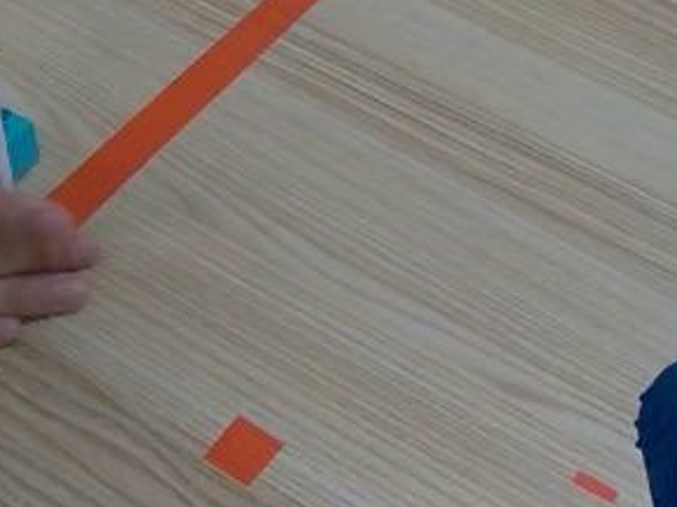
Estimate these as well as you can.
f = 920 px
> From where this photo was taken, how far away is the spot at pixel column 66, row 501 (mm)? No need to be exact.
285 mm
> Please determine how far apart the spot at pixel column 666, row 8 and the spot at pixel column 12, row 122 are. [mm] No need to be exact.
312 mm
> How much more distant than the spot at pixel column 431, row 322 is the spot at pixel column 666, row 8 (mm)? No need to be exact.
122 mm
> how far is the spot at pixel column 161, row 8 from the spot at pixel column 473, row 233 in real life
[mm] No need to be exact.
179 mm
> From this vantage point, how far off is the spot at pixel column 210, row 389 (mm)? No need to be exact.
314 mm
